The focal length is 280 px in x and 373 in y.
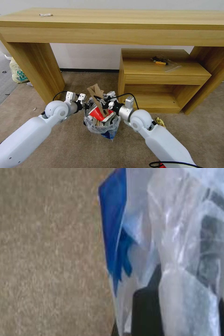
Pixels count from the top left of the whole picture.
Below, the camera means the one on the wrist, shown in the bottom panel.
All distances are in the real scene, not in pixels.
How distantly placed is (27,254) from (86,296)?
104mm

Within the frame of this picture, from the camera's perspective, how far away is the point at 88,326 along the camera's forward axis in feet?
1.39

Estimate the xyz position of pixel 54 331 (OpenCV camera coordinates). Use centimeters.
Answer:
(-8.4, 8.7, 41.7)

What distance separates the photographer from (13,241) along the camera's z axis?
18.12 inches

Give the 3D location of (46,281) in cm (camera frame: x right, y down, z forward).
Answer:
(-9.9, 3.4, 44.2)

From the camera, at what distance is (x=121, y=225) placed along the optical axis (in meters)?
0.16

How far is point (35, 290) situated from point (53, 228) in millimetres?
84

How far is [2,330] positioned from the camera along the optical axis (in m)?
0.41

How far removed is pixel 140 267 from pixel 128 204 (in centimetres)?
2.7

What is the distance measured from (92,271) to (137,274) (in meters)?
0.31

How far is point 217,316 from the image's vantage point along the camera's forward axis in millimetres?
102

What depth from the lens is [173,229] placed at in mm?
112

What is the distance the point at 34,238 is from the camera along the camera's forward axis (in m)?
0.46

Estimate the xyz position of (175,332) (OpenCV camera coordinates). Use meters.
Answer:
(0.023, 0.022, 0.099)

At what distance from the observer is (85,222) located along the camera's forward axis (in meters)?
0.48

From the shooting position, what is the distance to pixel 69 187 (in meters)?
0.50

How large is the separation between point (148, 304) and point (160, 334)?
0.01 metres
